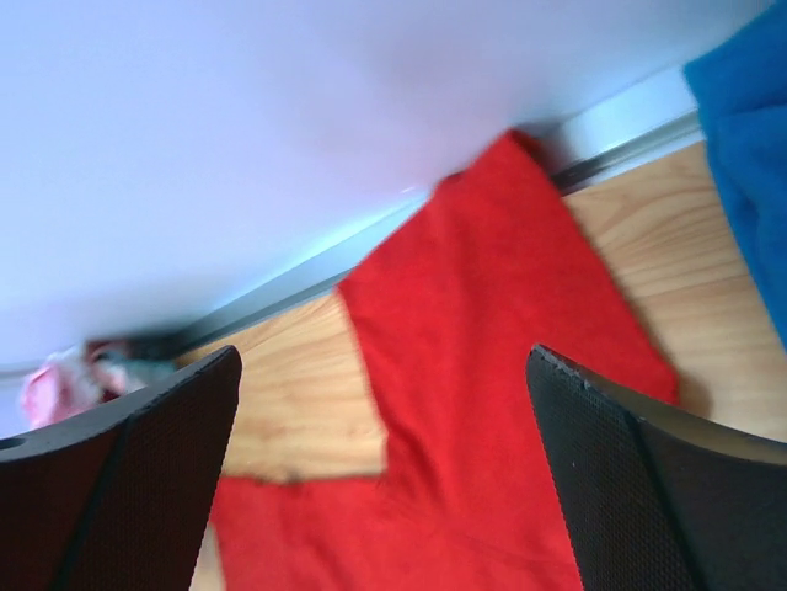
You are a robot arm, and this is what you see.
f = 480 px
**Question:** How far is the red cloth near 493,273 displaced sideways from the gripper fingers? Answer in centimetres.
**Answer:** right by 5.2

**Question:** Estimate how much forward motion is left before the fingertips draw even with the red cloth near 493,273. Answer in centimetres.
**Answer:** 7.7

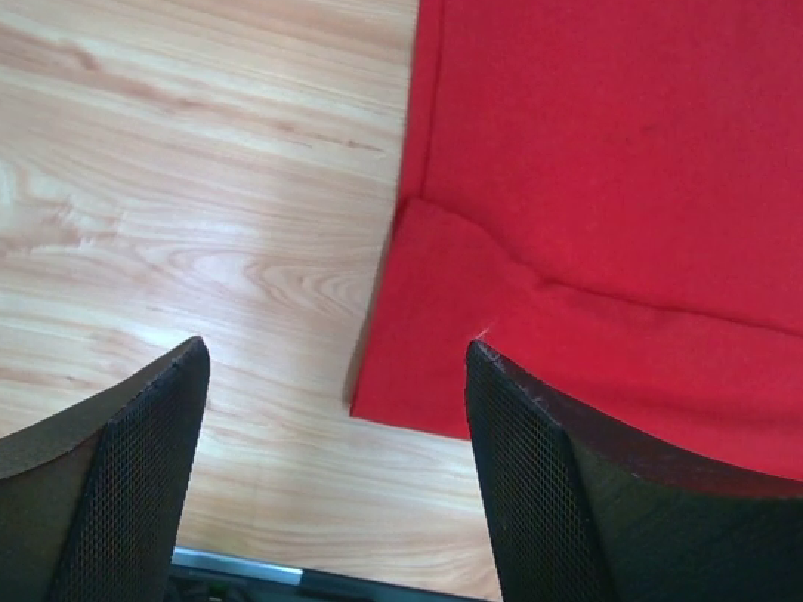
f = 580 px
**Question:** How far is the red cloth near 601,213 displaced sideways from the gripper fingers? Answer in centimetres.
**Answer:** right by 15.5

**Question:** Estimate how much forward motion is left before the fingertips draw even with the red cloth near 601,213. Answer in centimetres.
**Answer:** 16.9

